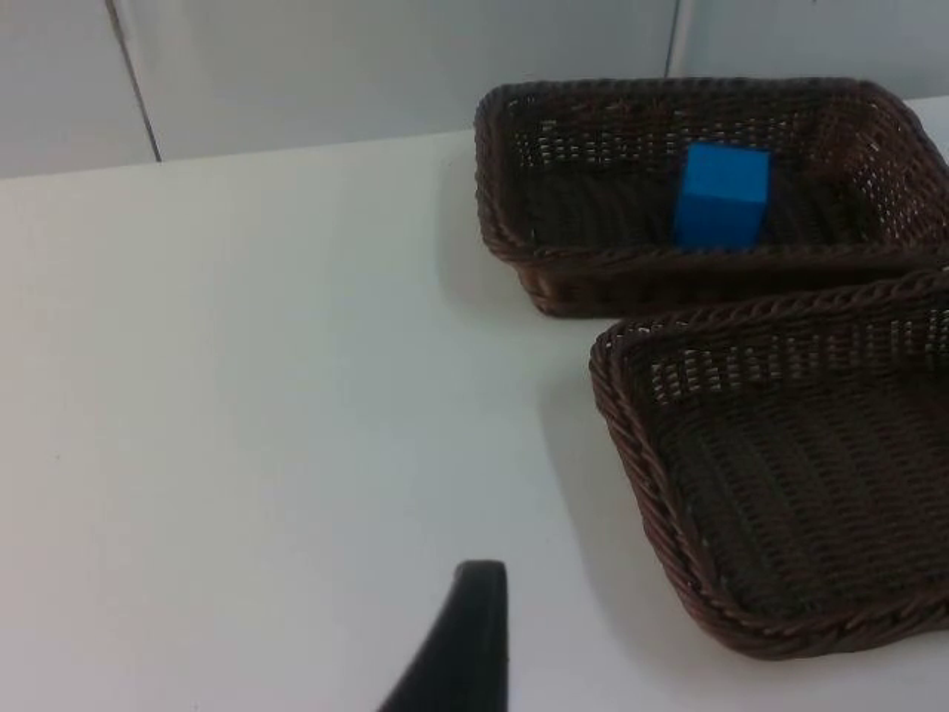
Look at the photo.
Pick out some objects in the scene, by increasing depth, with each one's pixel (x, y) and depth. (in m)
1. brown wicker basket: [785, 459], 0.487 m
2. blue cube: [722, 199], 0.550 m
3. brown wicker basket: [577, 181], 0.648 m

